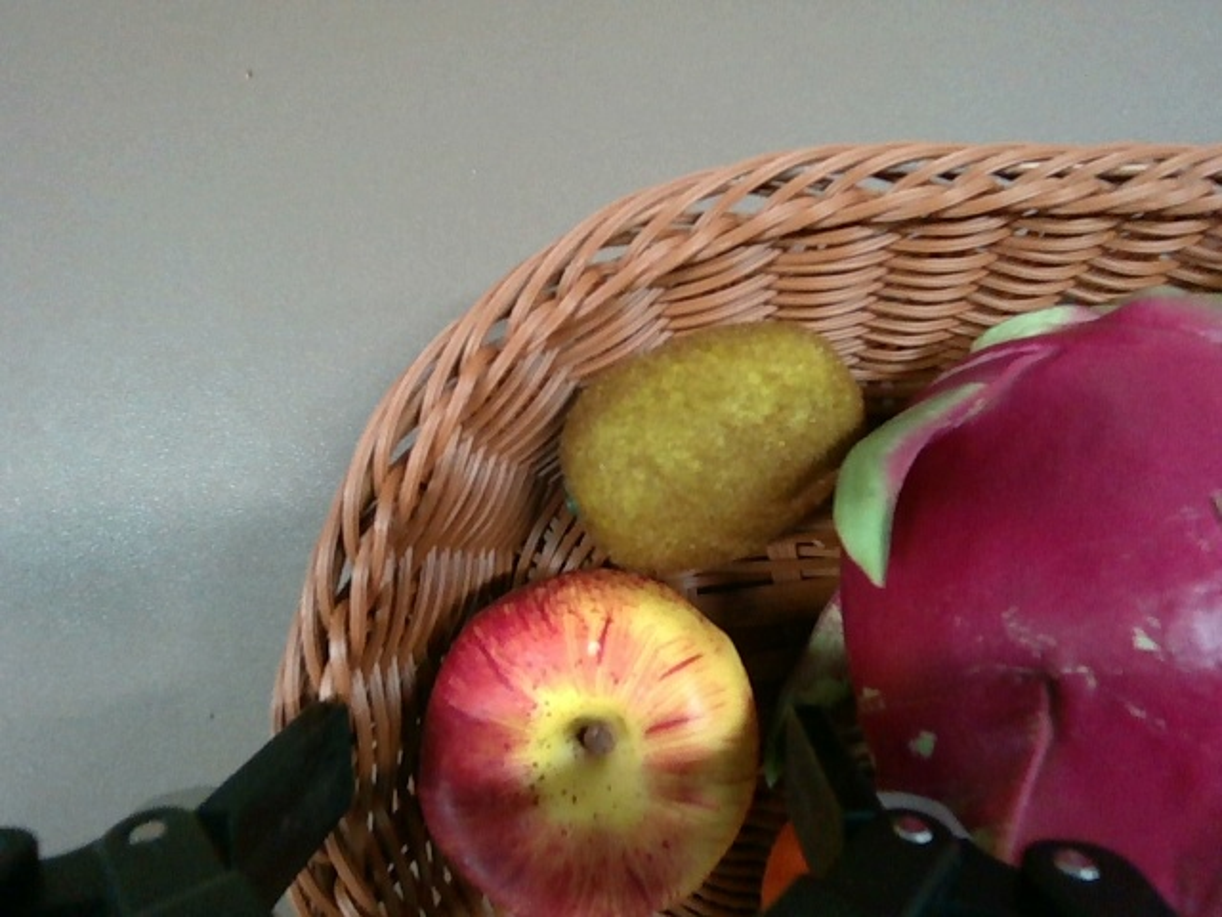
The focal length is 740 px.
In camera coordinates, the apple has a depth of 0.146 m.
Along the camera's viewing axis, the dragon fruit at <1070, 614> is 0.112 m out.
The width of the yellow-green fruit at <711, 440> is 0.067 m.
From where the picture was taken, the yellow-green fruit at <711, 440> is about 0.147 m away.
